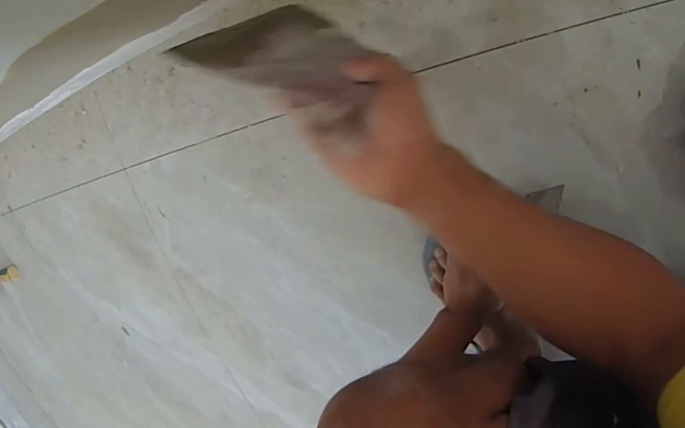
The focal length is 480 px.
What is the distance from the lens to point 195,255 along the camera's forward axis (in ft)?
2.389

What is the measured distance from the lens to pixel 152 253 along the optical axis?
29.98 inches

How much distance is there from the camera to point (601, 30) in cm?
40.8

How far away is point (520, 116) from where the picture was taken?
0.479m

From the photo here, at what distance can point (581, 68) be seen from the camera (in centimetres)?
43.3

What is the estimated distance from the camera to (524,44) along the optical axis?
17.42 inches

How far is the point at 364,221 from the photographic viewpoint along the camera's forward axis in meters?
0.592

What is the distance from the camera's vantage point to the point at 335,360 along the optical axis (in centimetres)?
71.5

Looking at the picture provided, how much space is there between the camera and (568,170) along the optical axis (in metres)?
0.484

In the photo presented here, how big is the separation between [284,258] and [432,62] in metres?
0.337

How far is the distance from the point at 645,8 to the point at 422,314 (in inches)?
18.31

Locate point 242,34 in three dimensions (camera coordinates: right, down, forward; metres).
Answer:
(-0.079, -0.137, 0.342)

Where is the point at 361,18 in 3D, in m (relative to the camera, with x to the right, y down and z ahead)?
(0.020, -0.213, 0.486)

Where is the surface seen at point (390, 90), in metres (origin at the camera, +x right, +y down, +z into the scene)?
(0.034, -0.088, 0.328)
